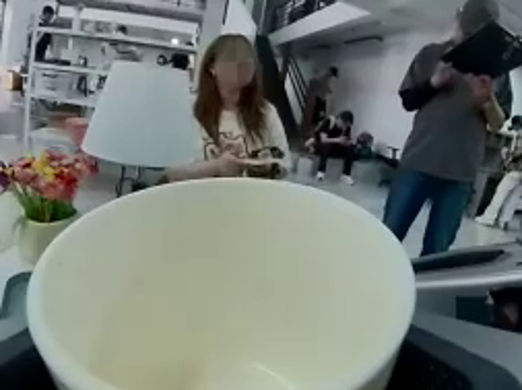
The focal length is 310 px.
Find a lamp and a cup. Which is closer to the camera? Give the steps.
Lamp: pixel (143, 124), depth: about 49.2 cm
Cup: pixel (221, 327), depth: about 10.3 cm
Compare the depths: 10.3 < 49.2
Answer: cup
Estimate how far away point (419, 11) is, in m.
3.799
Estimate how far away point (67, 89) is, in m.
3.404
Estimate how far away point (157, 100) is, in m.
0.501
